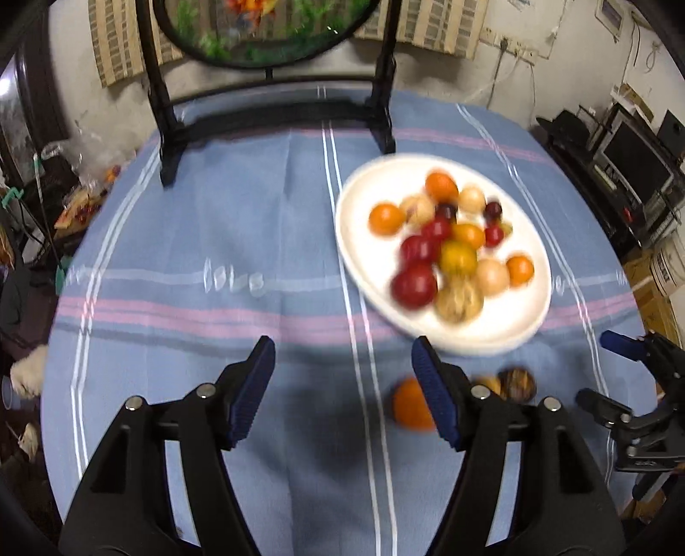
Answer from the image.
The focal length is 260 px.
camera proximity pixel (451, 74) vs pixel (372, 443): Pixel (372, 443)
foreground pick, pixel (360, 66) vs pixel (286, 469): Pixel (286, 469)
depth to pixel (183, 162): 13.1 inches
pixel (317, 95) depth: 17.6 inches
